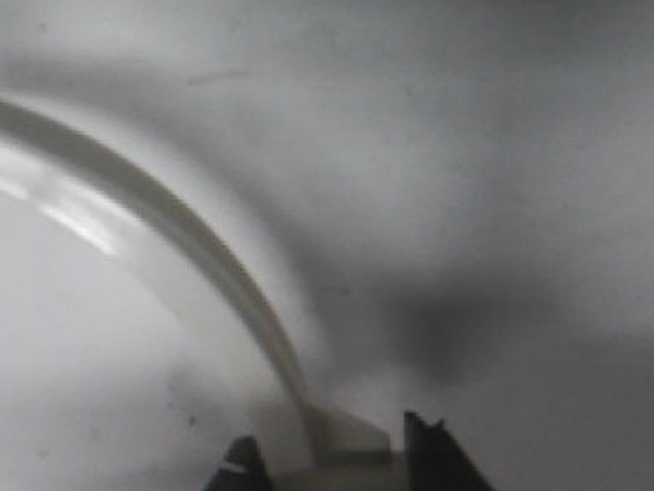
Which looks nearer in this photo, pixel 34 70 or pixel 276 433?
pixel 276 433

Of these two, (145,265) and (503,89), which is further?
(503,89)

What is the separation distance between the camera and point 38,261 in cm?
13.5

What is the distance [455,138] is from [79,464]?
0.274ft

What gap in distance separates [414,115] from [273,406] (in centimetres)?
5.0

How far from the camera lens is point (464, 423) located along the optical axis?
5.40 inches

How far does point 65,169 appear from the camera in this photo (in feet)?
0.314

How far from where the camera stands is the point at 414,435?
0.374 ft

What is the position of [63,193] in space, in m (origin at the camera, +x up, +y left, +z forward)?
(0.006, 0.030, 0.096)

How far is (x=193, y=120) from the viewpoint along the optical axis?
0.128m

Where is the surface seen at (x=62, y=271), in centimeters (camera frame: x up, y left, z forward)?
(-0.4, 4.3, 13.5)

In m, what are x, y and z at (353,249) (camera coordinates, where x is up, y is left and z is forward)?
(-0.001, -0.004, 0.131)

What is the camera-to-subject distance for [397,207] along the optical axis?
12.9cm

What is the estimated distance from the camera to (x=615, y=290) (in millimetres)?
130

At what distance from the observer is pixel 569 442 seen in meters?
0.137

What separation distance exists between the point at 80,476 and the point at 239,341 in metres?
0.060

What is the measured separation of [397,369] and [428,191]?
0.097 feet

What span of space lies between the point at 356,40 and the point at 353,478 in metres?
0.062

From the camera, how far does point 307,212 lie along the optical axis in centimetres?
13.0

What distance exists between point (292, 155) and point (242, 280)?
0.089 feet

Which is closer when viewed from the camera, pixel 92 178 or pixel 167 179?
pixel 92 178
